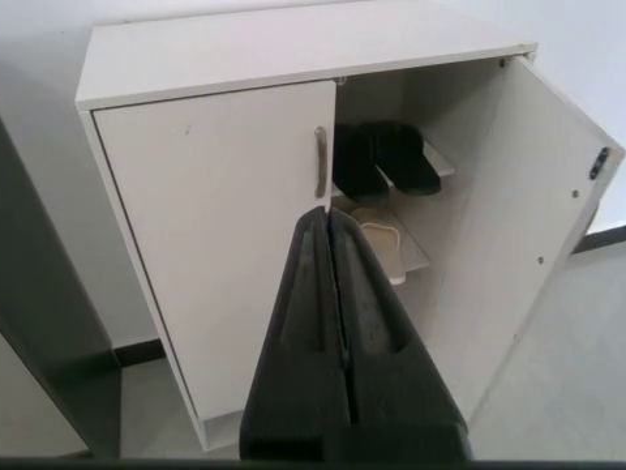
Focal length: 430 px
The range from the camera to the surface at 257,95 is 419 mm.
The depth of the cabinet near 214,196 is 475 mm.
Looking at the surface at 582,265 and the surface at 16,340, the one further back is the surface at 582,265.
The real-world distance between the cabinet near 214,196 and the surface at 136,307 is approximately 535 mm.
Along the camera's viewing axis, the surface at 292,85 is 424 mm out.
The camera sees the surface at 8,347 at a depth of 523 mm.
